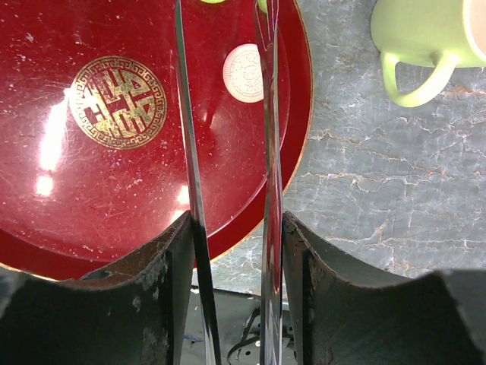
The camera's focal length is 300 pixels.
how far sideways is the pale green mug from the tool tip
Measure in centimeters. I'd say 12.9cm right.
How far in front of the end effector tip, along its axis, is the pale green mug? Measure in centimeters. The pale green mug: 10.8cm.
